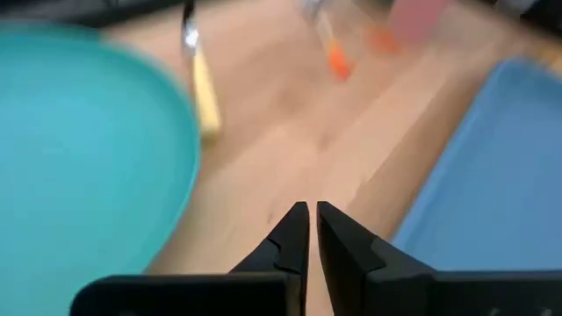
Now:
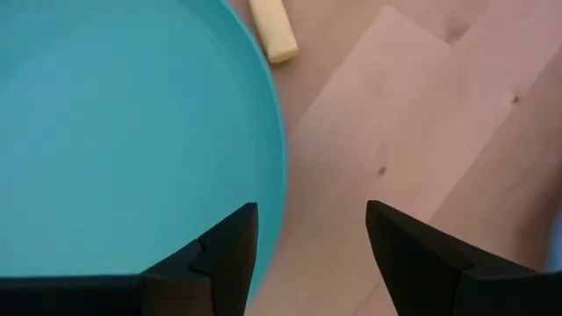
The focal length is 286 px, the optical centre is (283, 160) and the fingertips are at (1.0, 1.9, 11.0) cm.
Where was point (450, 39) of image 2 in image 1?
[322, 144]
